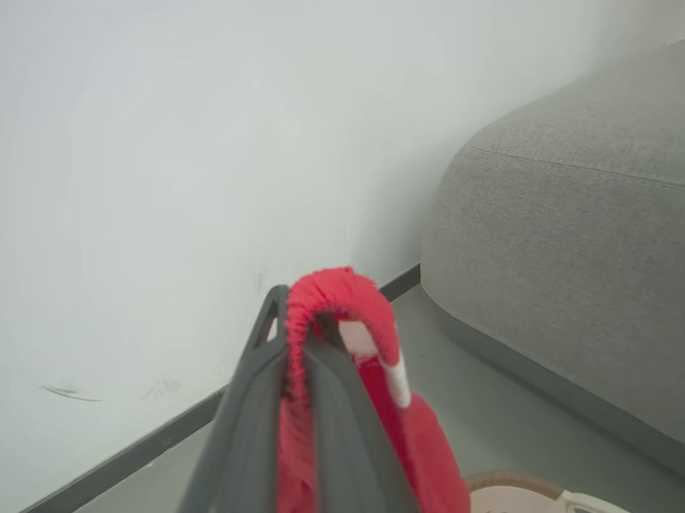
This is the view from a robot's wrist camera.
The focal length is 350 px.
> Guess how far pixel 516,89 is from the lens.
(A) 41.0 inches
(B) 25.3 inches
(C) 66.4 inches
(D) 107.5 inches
B
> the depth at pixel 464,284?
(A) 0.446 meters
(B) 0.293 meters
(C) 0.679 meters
A
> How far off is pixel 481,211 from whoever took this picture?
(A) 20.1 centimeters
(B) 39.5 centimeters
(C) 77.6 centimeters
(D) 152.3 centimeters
B
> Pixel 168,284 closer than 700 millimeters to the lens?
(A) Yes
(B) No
A
